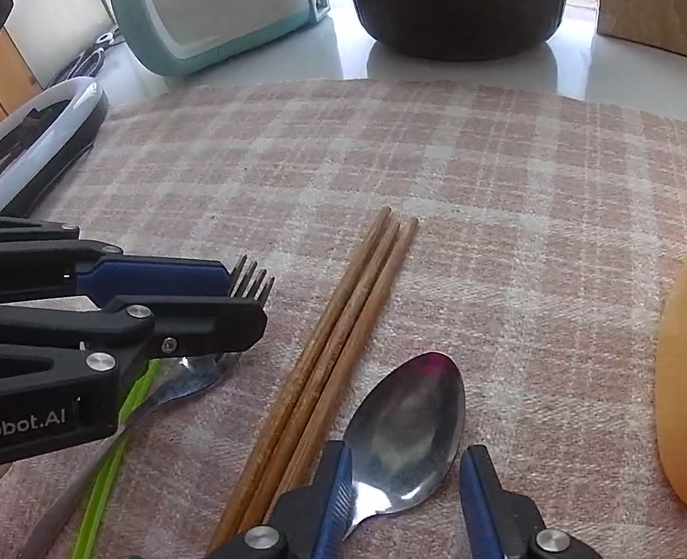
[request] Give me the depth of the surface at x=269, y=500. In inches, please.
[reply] 5.0
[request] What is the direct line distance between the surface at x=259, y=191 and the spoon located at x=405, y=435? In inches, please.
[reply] 5.6
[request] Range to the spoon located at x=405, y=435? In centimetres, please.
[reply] 12.3
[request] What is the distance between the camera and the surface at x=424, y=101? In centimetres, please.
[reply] 23.8
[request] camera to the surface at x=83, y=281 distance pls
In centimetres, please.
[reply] 13.2
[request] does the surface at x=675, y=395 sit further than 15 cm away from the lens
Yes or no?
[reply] No.
